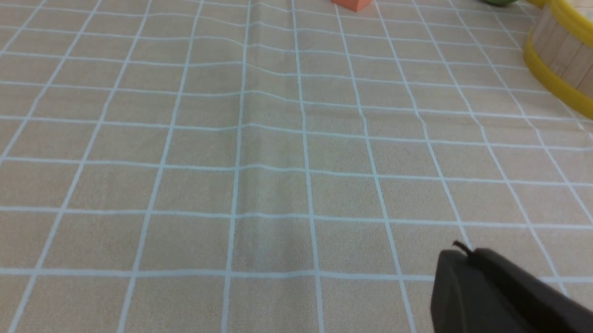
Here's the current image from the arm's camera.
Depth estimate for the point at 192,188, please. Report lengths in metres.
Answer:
approx. 0.272 m
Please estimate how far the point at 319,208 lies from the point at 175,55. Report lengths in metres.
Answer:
approx. 0.201 m
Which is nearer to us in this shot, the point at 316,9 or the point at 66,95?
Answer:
the point at 66,95
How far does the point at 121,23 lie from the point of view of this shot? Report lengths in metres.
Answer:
approx. 0.403 m
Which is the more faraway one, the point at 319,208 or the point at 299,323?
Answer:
the point at 319,208
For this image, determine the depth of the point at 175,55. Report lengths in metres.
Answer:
approx. 0.377 m
